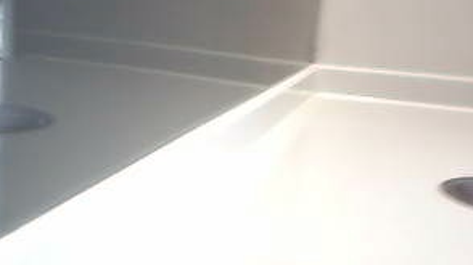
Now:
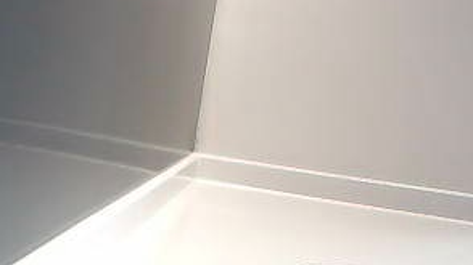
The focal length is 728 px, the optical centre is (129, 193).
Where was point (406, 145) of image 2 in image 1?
out of view
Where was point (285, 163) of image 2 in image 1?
[420, 70]
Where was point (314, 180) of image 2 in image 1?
[454, 88]
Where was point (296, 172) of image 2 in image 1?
[433, 80]
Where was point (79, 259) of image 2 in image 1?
[193, 173]
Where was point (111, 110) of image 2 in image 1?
[223, 7]
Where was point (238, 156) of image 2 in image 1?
[365, 66]
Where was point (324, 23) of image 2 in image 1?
out of view
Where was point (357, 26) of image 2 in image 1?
out of view
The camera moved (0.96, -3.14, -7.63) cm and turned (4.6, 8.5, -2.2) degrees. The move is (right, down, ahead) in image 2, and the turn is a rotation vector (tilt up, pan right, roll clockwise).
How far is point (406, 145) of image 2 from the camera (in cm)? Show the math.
In image 1: out of view, so can't triangulate
Depth by eye ~ 129.7 cm
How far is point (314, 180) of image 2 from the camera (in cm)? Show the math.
In image 1: (454, 88)
Lens distortion: small
With the camera's turn undone = (454, 88) rotated by (-4.6, -8.5, 2.2) degrees = (332, 161)
Parallax in y = 161 - 180 = -19 px
Pixels from centre = 161 - 193 = -32 px
Depth = (focal length * move down - pixels from centre * move ahead) / parallax = (728 * (-3.14) - (-32) * (-7.63)) / (-19) = (-2285.92 - 244.16) / (-19) = -2530.08 / (-19) = 133.2 cm
